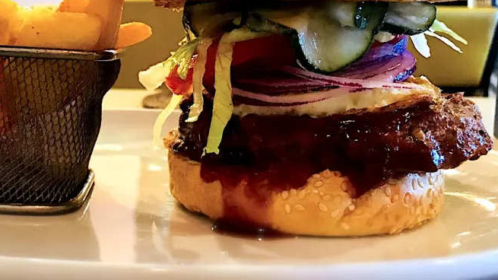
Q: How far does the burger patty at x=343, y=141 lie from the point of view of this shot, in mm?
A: 278 mm.
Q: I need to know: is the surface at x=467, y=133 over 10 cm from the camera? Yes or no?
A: Yes.
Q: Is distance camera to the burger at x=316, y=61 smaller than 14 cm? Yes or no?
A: No.
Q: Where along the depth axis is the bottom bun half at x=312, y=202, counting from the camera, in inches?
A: 10.8 in.
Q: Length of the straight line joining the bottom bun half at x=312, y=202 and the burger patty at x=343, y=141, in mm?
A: 23 mm.
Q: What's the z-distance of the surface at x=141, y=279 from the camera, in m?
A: 0.211 m.
